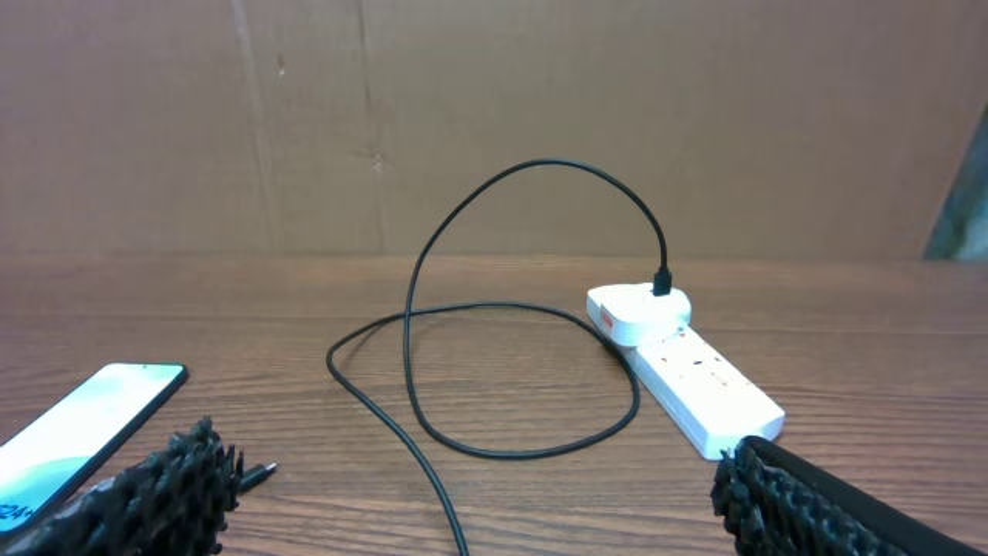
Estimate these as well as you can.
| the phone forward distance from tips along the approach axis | 17.9 cm |
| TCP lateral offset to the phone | 29.1 cm to the left |
